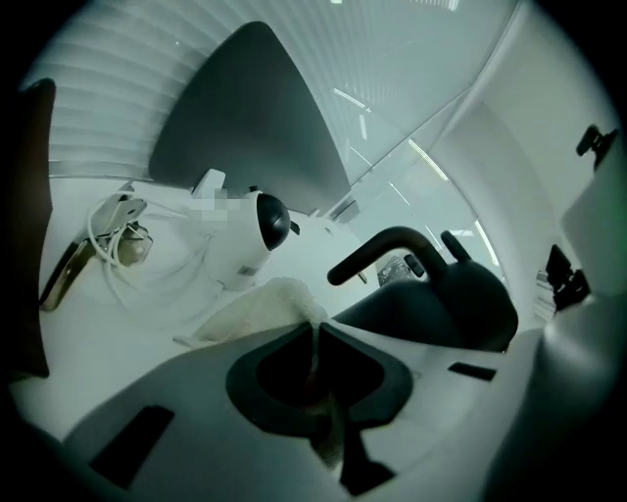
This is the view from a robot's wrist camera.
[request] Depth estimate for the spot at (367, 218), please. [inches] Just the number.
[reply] 78.2
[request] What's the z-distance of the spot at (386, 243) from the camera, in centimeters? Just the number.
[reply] 14.0
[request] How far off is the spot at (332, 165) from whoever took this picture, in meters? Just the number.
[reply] 0.438
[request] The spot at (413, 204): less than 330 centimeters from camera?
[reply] yes
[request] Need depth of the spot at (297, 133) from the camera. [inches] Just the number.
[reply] 9.7
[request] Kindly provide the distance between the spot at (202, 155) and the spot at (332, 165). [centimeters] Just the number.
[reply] 38.1
